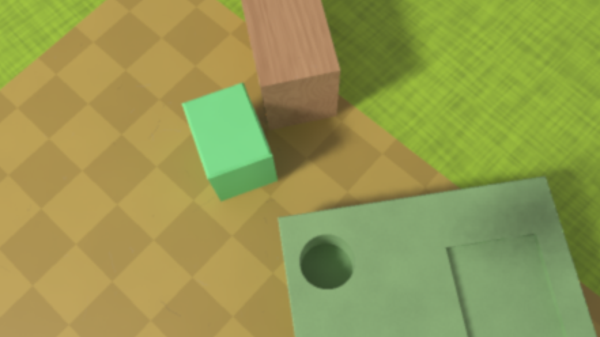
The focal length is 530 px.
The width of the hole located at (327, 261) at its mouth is 2.5cm.
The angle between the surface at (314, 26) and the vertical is 90°.
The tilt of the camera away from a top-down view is 21°.
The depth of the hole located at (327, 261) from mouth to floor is 2.0cm.
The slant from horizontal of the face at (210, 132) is 0°.
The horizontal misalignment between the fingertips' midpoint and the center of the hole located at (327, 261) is 4.7cm.
